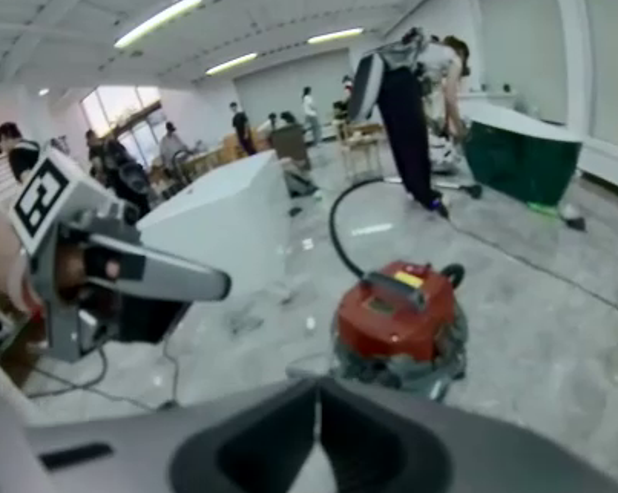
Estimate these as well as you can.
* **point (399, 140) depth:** 1.35 m
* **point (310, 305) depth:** 1.09 m
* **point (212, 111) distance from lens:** 6.09 m
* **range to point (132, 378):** 0.91 m
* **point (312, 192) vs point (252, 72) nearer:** Point (312, 192)
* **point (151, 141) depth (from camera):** 6.47 m
